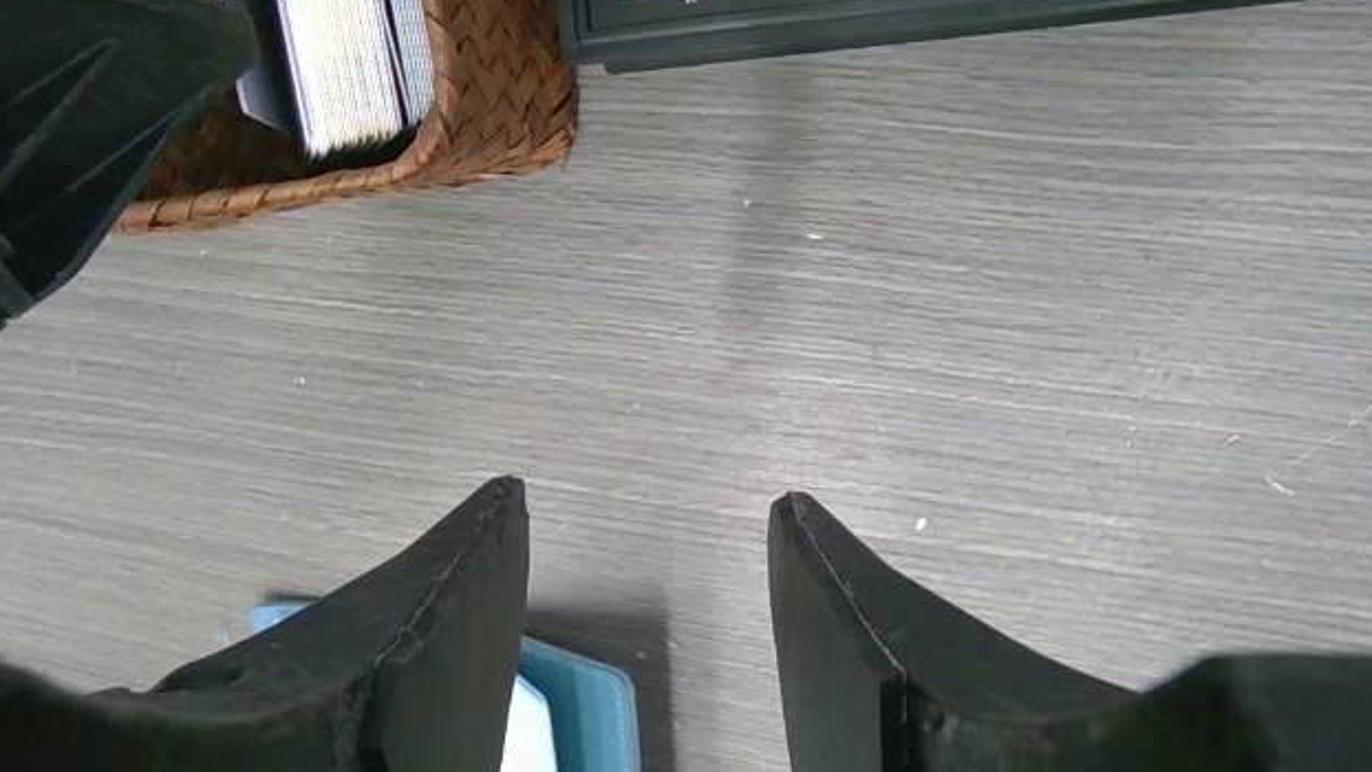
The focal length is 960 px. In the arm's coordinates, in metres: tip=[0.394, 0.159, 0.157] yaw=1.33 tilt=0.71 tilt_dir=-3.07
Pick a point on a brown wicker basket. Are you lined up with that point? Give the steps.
Brown wicker basket: pixel (486, 87)
Where the gripper would land if it went straight down: (778, 356)
Error right in the picture ≈ -0.058 m
Error up in the picture ≈ 0.071 m
Picture right, in the arm's axes = (cos(yaw), sin(yaw)) = (cos(1.33), sin(1.33)) = (0.238, 0.971)
Picture up, in the arm's axes = (-sin(yaw), cos(yaw)) = (-0.971, 0.238)
Move = error right × picture right + error up × picture up = -0.058 × (0.238, 0.971) + 0.071 × (-0.971, 0.238) = (-0.083, -0.039) m
Goal = tip + move = (0.394, 0.159) + (-0.083, -0.039) = (0.311, 0.120) m
Distance to move = √((-0.083)² + (-0.039)²) = 0.092 m
Lined up (within 0.02 m)? 0.092 ≥ 0.02, so no
